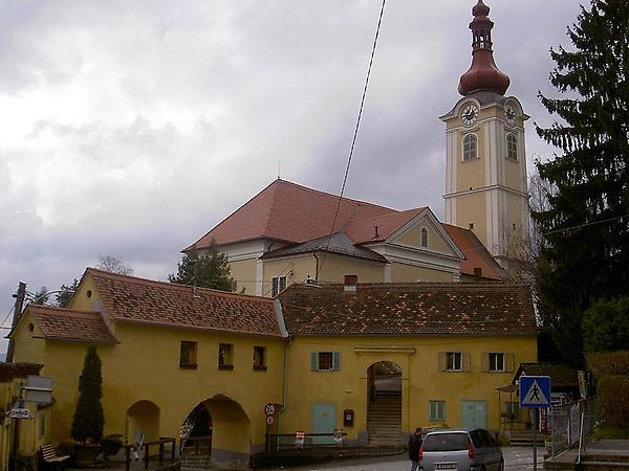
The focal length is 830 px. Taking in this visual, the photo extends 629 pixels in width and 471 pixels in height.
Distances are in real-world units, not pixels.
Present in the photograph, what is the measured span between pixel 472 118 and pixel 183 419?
48.6 meters

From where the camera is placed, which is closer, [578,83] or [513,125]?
[578,83]

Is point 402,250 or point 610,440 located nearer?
point 610,440

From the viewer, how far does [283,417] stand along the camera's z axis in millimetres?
39188

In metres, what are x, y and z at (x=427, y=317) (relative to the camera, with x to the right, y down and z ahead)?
(5.24, 3.83, 38.84)

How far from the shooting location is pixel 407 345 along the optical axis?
125 ft

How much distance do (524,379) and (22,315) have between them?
20223mm

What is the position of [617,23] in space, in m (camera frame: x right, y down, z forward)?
(11.29, -7.90, 31.05)

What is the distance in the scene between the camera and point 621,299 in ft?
94.3

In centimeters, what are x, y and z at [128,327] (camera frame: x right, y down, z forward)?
(-727, 359, 3262)

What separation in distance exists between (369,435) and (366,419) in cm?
81

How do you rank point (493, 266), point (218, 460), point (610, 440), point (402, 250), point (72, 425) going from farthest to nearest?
point (493, 266), point (402, 250), point (218, 460), point (72, 425), point (610, 440)

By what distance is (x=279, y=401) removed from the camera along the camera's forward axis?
129ft

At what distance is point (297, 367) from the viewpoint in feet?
129

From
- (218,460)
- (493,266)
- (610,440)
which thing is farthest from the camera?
(493,266)

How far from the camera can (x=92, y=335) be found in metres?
31.3

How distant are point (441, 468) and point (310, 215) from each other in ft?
129

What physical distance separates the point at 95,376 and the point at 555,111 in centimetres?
1972

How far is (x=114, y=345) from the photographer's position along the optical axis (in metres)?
32.0

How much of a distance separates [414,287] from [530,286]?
240 inches

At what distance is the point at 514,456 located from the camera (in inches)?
1129

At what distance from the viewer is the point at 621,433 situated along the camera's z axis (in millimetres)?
22719
